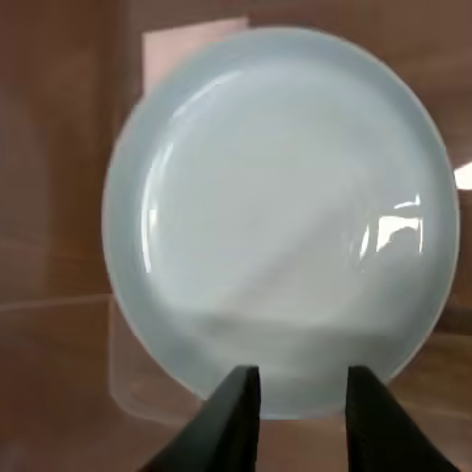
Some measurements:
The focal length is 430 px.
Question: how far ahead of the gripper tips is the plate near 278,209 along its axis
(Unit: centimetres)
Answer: The approach depth from the fingertips to the plate near 278,209 is about 12.6 centimetres.

